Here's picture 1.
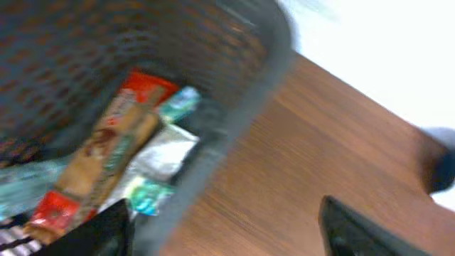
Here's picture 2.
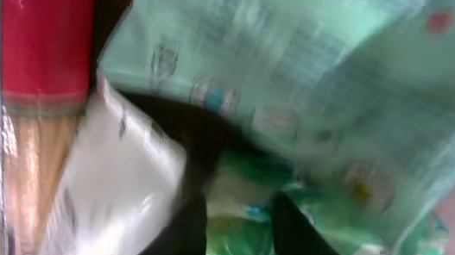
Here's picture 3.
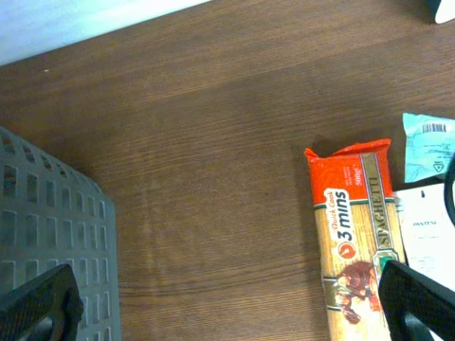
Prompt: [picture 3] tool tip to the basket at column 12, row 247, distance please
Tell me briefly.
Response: 19.8 centimetres from the fingertips.

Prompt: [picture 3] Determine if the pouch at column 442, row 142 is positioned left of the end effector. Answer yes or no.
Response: no

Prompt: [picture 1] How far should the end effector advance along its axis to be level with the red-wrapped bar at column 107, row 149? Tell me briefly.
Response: 25.1 centimetres ahead.

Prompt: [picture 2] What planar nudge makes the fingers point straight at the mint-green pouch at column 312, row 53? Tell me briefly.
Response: Shift 1.9 centimetres to the right and 5.3 centimetres up.

